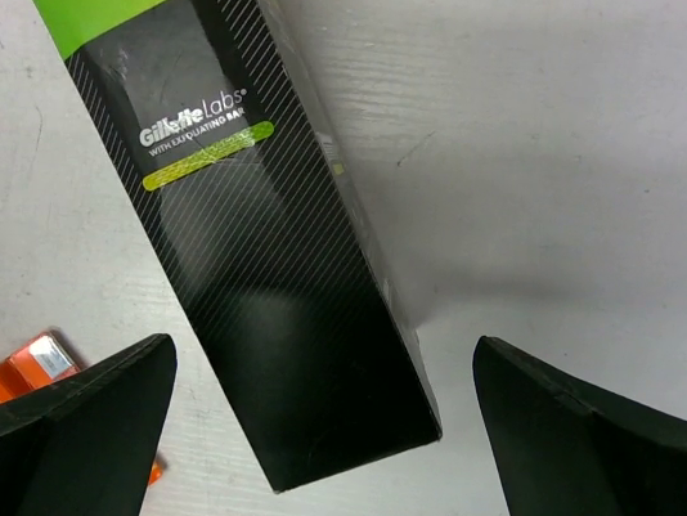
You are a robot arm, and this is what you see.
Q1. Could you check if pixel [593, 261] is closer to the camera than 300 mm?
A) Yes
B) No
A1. A)

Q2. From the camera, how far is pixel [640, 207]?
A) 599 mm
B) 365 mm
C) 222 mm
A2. C)

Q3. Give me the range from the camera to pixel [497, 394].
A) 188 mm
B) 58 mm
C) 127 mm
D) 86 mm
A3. C)

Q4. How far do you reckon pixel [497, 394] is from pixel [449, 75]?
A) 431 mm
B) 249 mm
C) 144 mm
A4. C)

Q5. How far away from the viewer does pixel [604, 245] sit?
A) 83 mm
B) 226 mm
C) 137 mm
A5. B)

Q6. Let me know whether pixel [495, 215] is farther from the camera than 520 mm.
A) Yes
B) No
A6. B)

